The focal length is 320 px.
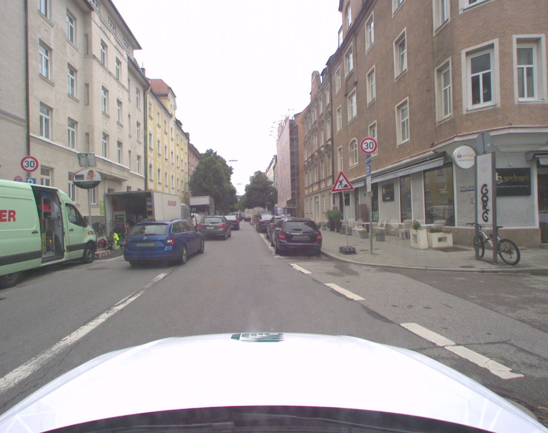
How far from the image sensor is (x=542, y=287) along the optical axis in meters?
6.50

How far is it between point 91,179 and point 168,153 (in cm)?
3515

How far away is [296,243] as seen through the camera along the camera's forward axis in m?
11.7

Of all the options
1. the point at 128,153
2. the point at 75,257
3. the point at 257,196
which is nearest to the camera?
the point at 75,257

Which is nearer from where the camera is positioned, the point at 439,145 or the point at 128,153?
the point at 439,145

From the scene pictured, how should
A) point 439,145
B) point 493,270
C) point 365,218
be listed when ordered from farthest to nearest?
point 365,218 > point 439,145 > point 493,270

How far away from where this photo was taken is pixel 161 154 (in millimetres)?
42195

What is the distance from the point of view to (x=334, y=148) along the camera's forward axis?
28809mm

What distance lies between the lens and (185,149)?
58.6 m

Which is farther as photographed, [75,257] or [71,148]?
[71,148]

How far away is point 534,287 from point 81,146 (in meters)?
24.6

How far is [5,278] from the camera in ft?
22.9

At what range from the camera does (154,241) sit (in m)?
8.95

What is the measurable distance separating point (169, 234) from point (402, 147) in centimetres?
1262

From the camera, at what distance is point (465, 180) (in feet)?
39.5

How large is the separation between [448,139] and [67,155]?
69.4 ft

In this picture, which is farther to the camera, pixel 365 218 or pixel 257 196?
pixel 257 196

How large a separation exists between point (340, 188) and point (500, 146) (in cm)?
529

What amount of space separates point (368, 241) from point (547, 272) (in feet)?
25.3

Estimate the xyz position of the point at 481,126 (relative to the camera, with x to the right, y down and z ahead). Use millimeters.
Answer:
(6888, -2965, 11111)

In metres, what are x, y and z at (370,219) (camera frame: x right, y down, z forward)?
(6.15, 0.15, 21.14)

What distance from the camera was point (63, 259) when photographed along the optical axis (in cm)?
939

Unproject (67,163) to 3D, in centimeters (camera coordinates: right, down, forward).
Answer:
(-1335, -338, 1968)
